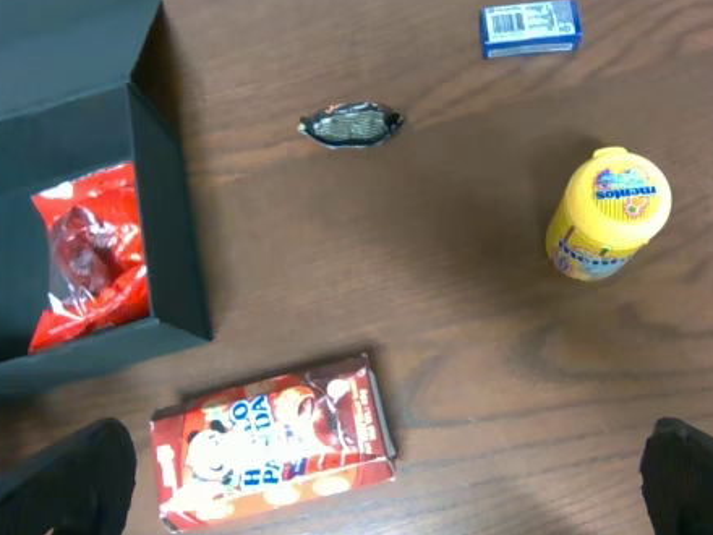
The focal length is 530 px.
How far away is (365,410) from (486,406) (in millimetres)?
88

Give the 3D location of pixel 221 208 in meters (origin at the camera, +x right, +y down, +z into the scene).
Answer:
(-0.107, -0.047, 0.427)

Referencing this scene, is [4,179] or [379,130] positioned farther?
[4,179]

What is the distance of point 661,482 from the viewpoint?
0.088m

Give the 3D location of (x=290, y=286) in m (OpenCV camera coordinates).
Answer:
(-0.048, 0.014, 0.397)

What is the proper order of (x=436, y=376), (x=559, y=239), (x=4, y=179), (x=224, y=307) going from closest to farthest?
(x=559, y=239), (x=436, y=376), (x=224, y=307), (x=4, y=179)

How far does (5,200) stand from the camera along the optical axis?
1.500 feet

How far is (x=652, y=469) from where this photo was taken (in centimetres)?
9.2

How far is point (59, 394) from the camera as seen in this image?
39.8cm

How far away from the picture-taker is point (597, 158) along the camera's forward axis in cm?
29.6

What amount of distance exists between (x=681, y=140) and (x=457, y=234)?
0.186m

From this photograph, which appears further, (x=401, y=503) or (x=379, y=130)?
(x=379, y=130)

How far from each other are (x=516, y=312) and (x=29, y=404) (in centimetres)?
36.1

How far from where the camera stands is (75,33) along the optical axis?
0.513 meters

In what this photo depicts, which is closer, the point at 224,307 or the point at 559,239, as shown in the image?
the point at 559,239

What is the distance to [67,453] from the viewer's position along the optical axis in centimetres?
7.8

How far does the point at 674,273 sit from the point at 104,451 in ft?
1.235

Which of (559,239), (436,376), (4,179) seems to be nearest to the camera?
(559,239)

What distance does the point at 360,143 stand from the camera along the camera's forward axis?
1.367ft

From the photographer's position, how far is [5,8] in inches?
21.20

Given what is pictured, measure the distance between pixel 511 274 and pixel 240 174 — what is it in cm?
22.9

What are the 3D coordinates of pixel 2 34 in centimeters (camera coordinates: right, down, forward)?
(-34.3, -22.6, 52.7)

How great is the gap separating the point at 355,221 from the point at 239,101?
0.157 meters
